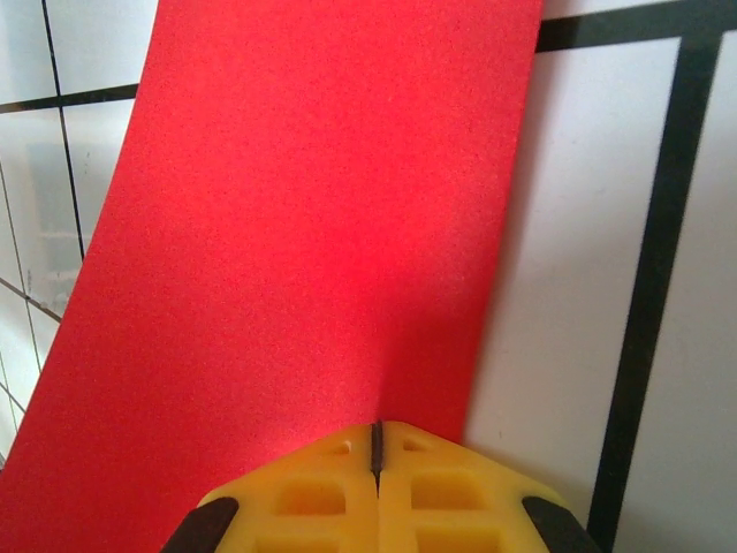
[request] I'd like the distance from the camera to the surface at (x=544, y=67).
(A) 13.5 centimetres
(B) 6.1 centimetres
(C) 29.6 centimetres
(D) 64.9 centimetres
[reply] (B) 6.1 centimetres
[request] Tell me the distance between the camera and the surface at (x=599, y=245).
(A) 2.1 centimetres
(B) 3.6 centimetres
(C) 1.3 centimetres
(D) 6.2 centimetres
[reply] (D) 6.2 centimetres
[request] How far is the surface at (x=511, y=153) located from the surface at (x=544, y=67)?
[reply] 1.2 centimetres
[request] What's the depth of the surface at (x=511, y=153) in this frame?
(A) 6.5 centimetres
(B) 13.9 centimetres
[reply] (A) 6.5 centimetres
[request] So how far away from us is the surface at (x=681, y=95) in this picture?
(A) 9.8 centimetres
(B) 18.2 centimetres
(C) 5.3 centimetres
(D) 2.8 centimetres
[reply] (C) 5.3 centimetres
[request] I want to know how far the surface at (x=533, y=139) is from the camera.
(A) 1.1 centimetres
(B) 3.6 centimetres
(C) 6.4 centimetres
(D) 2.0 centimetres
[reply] (C) 6.4 centimetres
